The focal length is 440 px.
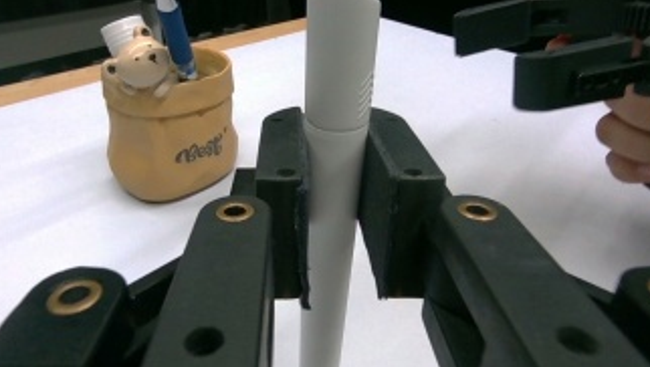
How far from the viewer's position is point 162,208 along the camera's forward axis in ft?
0.889

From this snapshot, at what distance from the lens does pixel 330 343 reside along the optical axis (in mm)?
117

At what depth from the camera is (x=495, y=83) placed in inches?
18.76

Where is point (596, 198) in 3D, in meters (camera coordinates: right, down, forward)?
(0.186, 0.010, 0.312)

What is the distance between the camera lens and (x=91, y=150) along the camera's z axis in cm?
31.9

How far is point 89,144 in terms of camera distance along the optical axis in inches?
12.81

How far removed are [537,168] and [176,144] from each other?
263 mm

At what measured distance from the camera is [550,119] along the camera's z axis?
1.352 feet

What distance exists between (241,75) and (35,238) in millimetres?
271

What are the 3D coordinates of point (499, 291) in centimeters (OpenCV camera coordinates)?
(2.2, 1.4, 5.7)

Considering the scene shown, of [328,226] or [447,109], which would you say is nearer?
[328,226]

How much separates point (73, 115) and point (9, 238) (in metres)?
0.153

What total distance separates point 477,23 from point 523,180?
5.29 inches

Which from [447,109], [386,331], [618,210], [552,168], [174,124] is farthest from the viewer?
[447,109]

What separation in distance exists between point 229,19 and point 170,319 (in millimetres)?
2749

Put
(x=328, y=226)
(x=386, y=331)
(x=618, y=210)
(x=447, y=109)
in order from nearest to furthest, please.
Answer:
(x=328, y=226) < (x=386, y=331) < (x=618, y=210) < (x=447, y=109)

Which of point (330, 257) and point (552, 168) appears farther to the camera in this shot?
point (552, 168)

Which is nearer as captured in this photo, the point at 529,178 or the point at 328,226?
the point at 328,226

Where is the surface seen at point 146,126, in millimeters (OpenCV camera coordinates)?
(-102, -33, 242)

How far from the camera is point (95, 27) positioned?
1.645 m

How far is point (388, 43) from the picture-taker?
57.8 centimetres

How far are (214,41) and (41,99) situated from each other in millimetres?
276

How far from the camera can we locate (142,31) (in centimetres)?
22.5
